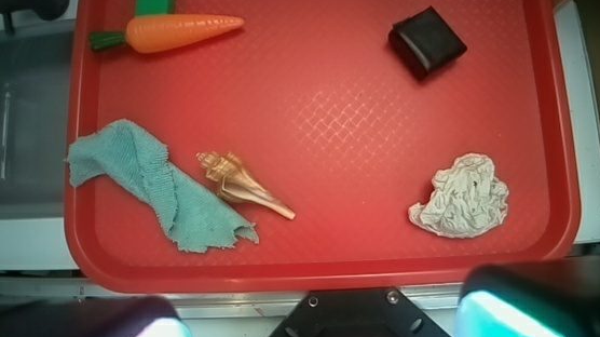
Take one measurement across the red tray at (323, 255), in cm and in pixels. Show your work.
True span: about 40.5 cm
Edge pixels: (69, 117), (566, 101)
Span in pixels = sqrt((566 - 69)^2 + (117 - 101)^2) = 497 px
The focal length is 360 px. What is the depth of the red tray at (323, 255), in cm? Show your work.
Depth = focal length * true span / span in pixels = 360 * 40.5 / 497 = 29.3 cm
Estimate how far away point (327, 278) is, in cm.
26.8
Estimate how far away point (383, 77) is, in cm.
29.3
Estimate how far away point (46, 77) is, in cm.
29.5
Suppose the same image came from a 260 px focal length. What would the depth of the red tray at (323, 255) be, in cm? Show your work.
Depth = focal length * true span / span in pixels = 260 * 40.5 / 497 = 21.2 cm
